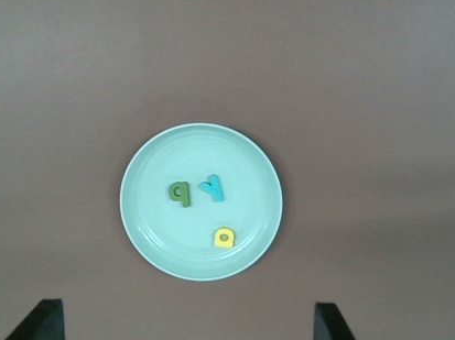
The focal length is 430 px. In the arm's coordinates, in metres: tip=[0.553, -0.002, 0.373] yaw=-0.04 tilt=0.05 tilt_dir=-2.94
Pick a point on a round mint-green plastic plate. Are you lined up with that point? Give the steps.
Round mint-green plastic plate: pixel (170, 232)
Going straight down, the gripper lands at: (222, 166)
Offset right in the image ≈ -0.069 m
Offset up in the image ≈ -0.086 m
Image right, in the arm's axes = (cos(yaw), sin(yaw)) = (cos(-0.04), sin(-0.04)) = (0.999, -0.040)
Image up, in the arm's axes = (-sin(yaw), cos(yaw)) = (0.040, 0.999)
Move = offset right * image right + offset up * image up = -0.069 * (0.999, -0.040) + (-0.086) * (0.040, 0.999) = (-0.072, -0.083) m
New position = tip + move = (0.553, -0.002) + (-0.072, -0.083) = (0.481, -0.085) m
Length of the move = sqrt((-0.072)^2 + (-0.083)^2) = 0.110 m
Lined up (within 0.02 m)? 0.110 >= 0.02, so no
